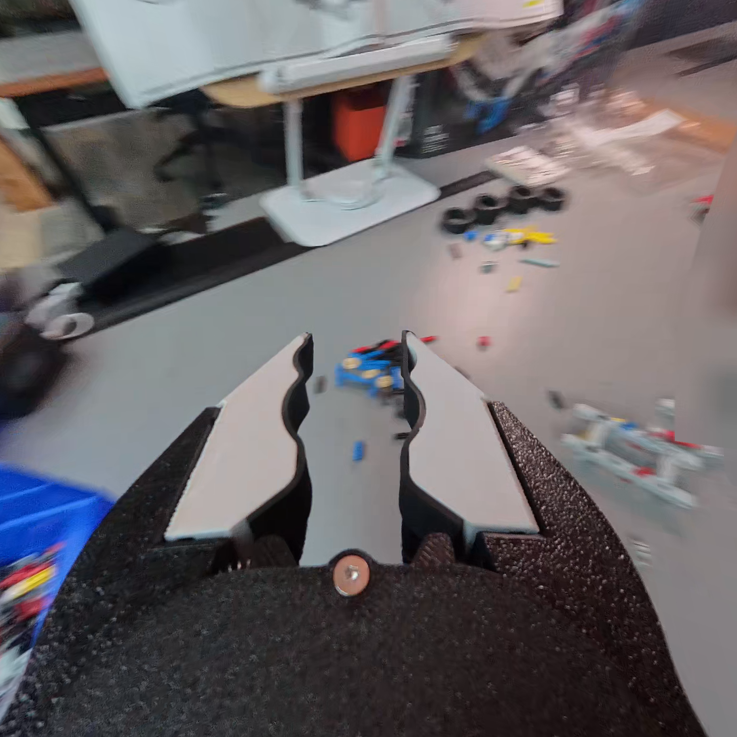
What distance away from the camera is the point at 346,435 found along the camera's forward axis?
26.7cm

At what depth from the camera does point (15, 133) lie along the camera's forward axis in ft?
7.94

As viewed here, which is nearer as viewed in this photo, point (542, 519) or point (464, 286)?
point (542, 519)

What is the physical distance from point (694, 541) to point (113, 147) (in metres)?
3.41

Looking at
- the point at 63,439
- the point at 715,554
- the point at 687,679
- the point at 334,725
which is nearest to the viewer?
the point at 334,725

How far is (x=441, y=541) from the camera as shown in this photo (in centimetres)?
6.0

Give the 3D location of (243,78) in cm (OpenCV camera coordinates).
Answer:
(-11.8, -27.4, 30.2)

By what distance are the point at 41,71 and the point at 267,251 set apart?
1.36m

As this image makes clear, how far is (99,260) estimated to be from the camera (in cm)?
36.8

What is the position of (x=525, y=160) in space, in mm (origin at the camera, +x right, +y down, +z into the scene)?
(251, -333, 515)

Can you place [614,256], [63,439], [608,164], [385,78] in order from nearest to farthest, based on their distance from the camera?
[63,439] → [385,78] → [614,256] → [608,164]

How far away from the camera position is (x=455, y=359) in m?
0.31

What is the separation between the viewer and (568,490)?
0.231 feet

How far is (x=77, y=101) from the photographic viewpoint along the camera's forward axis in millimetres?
1128

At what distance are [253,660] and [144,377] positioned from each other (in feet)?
1.08

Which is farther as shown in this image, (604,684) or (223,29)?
(223,29)

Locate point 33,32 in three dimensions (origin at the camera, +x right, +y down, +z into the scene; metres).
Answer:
(-2.458, -2.466, 2.340)

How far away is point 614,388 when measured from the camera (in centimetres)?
28.8

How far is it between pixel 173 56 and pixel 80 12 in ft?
0.23

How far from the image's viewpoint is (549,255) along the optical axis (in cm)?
39.7

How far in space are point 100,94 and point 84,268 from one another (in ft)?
4.43

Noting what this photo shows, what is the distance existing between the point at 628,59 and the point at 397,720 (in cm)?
112.7

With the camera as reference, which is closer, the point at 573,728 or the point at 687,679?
the point at 573,728
